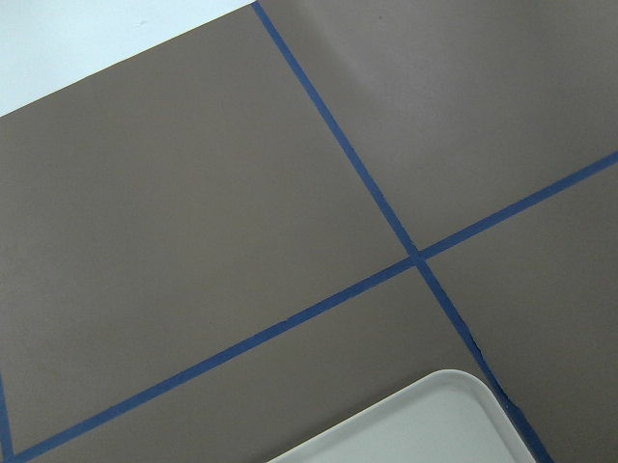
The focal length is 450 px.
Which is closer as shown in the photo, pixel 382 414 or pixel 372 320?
pixel 382 414

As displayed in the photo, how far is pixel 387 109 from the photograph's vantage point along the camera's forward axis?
0.482 meters

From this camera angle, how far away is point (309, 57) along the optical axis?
52.6 centimetres

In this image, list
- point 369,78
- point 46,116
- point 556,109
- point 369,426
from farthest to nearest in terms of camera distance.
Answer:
point 46,116, point 369,78, point 556,109, point 369,426

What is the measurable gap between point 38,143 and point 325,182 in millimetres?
348

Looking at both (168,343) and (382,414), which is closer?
(382,414)

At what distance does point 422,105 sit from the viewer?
1.571 feet

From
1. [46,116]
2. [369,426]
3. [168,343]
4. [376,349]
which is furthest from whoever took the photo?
[46,116]

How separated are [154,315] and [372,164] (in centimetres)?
25.9

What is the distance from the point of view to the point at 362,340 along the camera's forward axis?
0.390 meters

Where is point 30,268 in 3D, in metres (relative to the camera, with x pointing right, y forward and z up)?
(-0.288, 0.462, -0.036)

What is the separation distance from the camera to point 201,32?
1.855ft

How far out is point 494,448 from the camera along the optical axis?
1.125 ft

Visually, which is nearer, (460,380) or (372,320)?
(460,380)

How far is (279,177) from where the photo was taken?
46.6 cm

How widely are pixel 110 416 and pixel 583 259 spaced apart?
43.6cm

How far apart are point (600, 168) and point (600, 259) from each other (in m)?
0.094

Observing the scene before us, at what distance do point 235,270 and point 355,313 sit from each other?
12.3cm

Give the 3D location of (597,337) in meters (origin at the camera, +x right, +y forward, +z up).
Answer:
(0.235, 0.366, -0.084)

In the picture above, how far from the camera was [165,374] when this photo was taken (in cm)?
40.1

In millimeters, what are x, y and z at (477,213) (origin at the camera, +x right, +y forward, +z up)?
(158, 422, 19)

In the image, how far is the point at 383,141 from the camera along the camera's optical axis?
46.7 centimetres

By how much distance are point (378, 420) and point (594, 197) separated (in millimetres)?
282
